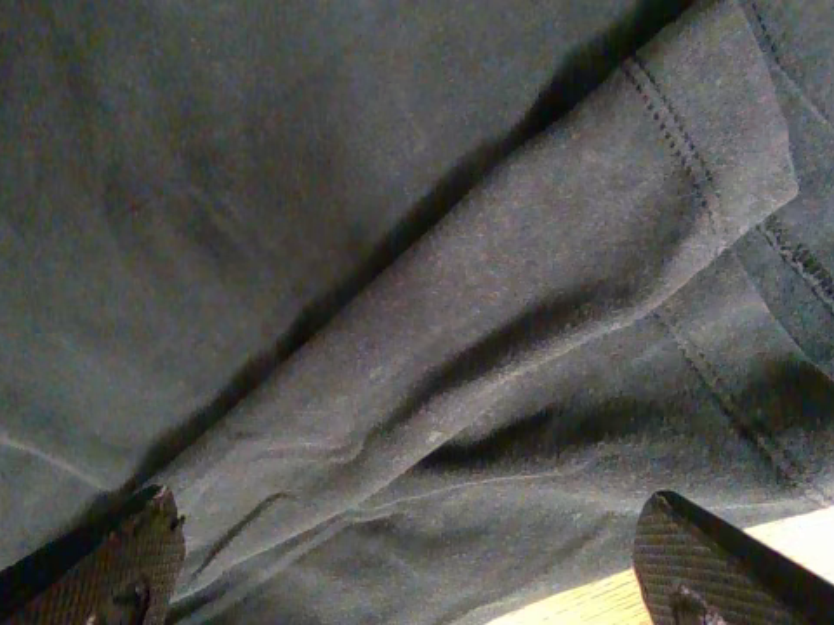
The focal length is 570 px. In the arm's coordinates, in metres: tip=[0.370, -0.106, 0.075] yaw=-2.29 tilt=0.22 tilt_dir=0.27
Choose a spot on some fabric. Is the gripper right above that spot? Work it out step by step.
Fabric: pixel (419, 275)
Where the gripper would land: (457, 355)
Error right in the image ~ -0.011 m
Error up in the image ~ 0.023 m
Image right, in the arm's axes = (cos(yaw), sin(yaw)) = (cos(-2.29), sin(-2.29)) = (-0.659, -0.752)
Image up, in the arm's axes = (-sin(yaw), cos(yaw)) = (0.752, -0.659)
Move = error right * image right + error up * image up = -0.011 * (-0.659, -0.752) + 0.023 * (0.752, -0.659) = (0.025, -0.007) m
Target = tip + move = (0.370, -0.106) + (0.025, -0.007) = (0.395, -0.113) m
Length of the move = sqrt(0.025**2 + (-0.007)**2) = 0.026 m
Lined up (within 0.02 m)? 0.026 >= 0.02, so no
